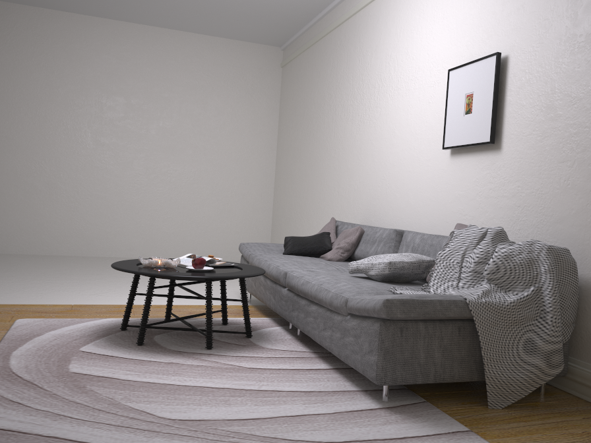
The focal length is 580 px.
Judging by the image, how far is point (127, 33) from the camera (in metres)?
8.09

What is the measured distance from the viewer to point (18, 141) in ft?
25.5

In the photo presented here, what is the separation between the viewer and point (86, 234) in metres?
8.06

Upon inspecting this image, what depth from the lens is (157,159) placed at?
27.2 feet

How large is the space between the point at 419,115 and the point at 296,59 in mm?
3802

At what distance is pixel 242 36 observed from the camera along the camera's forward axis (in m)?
8.32

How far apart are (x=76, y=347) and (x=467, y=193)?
2.62 metres

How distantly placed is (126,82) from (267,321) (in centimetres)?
510

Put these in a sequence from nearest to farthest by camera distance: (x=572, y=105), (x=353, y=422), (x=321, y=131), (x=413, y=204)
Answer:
(x=353, y=422) → (x=572, y=105) → (x=413, y=204) → (x=321, y=131)

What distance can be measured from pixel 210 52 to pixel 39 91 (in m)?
2.32

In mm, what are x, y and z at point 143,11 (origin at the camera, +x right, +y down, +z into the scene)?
(-1933, -2677, 7561)

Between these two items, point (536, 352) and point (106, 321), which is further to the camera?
point (106, 321)

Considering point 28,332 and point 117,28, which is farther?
point 117,28

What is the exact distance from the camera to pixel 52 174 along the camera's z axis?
7902 mm

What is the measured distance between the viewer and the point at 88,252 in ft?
26.5

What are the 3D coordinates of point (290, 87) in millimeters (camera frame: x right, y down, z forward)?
(-68, -1894, 8254)

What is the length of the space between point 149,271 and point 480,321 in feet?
5.97

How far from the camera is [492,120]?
3.60m

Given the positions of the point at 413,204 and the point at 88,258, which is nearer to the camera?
the point at 413,204

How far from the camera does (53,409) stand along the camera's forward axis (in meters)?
2.35

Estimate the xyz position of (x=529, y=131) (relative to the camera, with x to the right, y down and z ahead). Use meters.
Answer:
(1.38, -0.53, 3.36)

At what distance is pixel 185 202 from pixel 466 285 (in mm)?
6036

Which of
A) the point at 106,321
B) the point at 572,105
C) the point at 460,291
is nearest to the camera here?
the point at 460,291
